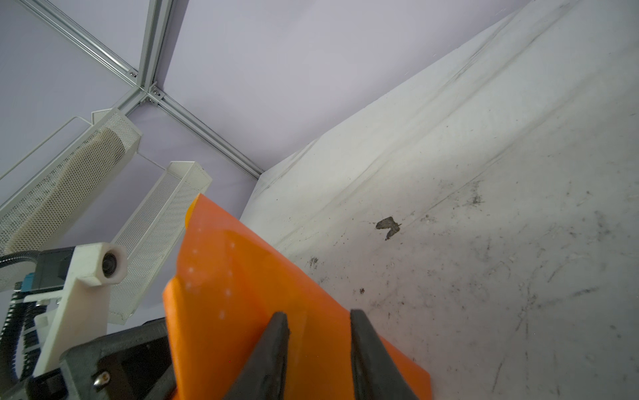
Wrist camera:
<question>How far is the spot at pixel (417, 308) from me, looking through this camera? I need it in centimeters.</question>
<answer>19.3 centimeters or so.</answer>
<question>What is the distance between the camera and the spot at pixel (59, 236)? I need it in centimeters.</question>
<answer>It's roughly 41.1 centimeters from the lens.</answer>
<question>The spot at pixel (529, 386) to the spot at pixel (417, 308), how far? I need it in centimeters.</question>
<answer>Roughly 7.4 centimeters in a straight line.</answer>
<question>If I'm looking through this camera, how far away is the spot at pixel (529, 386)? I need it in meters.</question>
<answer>0.128 meters, roughly.</answer>
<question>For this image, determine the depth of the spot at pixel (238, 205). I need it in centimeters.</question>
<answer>It's roughly 73.7 centimeters from the lens.</answer>
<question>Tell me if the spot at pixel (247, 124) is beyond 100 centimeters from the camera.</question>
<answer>no</answer>
